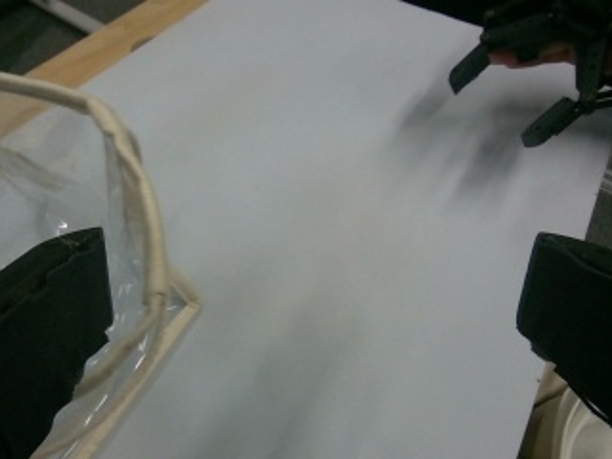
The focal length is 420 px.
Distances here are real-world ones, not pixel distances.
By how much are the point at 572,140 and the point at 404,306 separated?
273 millimetres

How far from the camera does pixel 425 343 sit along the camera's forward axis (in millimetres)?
306

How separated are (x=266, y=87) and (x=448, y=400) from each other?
0.344 metres

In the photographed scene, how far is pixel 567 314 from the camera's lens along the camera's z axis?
0.263 feet

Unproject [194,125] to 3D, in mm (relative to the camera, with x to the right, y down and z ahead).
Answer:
(-112, -104, 408)

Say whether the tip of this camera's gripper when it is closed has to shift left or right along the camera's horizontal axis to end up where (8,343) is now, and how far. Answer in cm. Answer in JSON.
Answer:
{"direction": "left", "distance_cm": 4.4}

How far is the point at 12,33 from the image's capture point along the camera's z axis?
1.489 m

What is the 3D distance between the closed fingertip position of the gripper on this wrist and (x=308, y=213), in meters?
0.247

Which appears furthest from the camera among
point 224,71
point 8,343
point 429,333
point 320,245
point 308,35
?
point 308,35

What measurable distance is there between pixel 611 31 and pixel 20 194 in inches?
19.27

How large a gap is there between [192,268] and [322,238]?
0.108m

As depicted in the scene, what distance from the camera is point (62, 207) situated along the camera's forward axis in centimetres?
34.2

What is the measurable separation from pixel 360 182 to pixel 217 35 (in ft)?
0.893

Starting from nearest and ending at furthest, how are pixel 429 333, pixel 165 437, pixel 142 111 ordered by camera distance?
1. pixel 165 437
2. pixel 429 333
3. pixel 142 111

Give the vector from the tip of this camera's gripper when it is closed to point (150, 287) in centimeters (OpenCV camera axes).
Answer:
(-4.8, 1.0, 0.7)

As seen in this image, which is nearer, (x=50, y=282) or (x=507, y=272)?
(x=50, y=282)

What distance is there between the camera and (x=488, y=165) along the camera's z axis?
0.410 metres

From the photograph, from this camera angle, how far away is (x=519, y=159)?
41.8cm

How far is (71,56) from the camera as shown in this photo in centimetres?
49.1

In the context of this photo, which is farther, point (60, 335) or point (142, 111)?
point (142, 111)

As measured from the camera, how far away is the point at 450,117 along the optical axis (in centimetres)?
44.3

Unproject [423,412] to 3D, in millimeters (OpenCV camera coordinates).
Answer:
(77, 121, 280)

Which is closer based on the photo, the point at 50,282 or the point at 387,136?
the point at 50,282

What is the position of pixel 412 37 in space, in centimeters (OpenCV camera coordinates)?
(12.9, -23.6, 51.9)

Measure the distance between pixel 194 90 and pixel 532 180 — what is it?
34.9 centimetres

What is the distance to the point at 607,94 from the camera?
319mm

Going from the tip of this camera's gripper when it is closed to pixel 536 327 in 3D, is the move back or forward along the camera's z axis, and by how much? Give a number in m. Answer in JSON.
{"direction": "back", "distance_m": 0.027}
